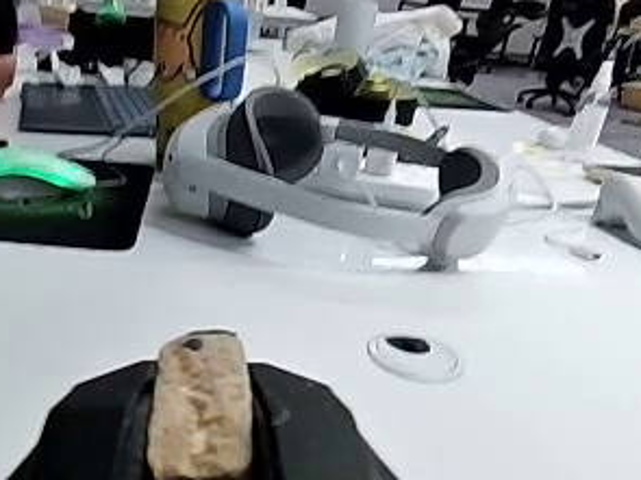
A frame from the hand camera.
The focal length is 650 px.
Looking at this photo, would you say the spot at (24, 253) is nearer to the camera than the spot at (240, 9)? Yes
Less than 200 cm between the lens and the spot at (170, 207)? Yes
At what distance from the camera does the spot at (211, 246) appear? 55.6 cm
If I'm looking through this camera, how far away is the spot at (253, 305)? 46.0 cm
